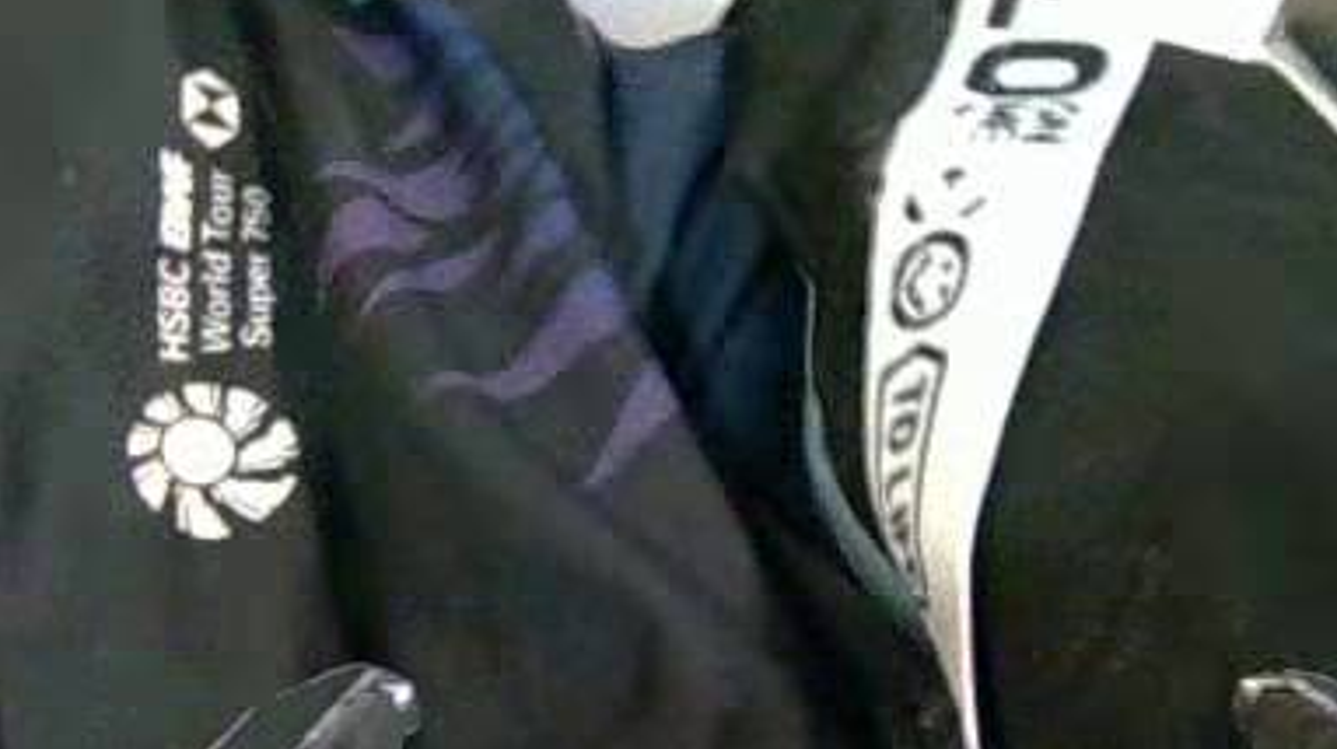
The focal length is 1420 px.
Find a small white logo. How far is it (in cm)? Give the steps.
Location: (208, 453)
Opposite edges: (163, 514), (257, 401)
Apparent span = √((257 − 163)² + (514 − 401)²) = 147 px
True span ≈ 2.3 cm
Distance from the camera = focal length × true span ÷ apparent span = 1420 × 2.3 ÷ 147 = 22.2 cm
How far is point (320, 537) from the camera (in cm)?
21.8
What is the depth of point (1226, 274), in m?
0.181
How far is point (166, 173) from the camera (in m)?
0.245
